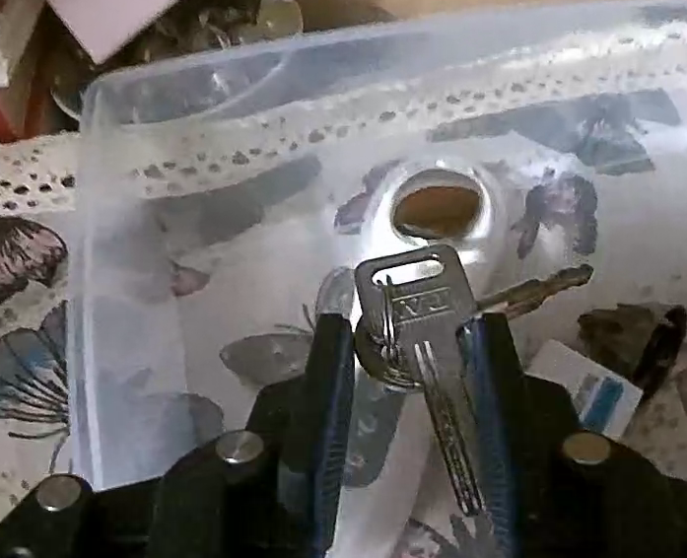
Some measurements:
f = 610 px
Query: How far into the scene is the spot at (x=431, y=489), counting from the camera? Give it in mm. Number only.
Result: 162
Query: The spot at (x=322, y=454) — depth? Give it in mm. Number only.
Result: 85
Query: Estimate how far the spot at (x=431, y=489) lies from the spot at (x=651, y=259) in the physical scene. Give it in mm. Number only.
Result: 117
Query: Compare the depth of the spot at (x=651, y=259) and the spot at (x=272, y=508); which is closer to the camera?
Result: spot at (x=272, y=508)
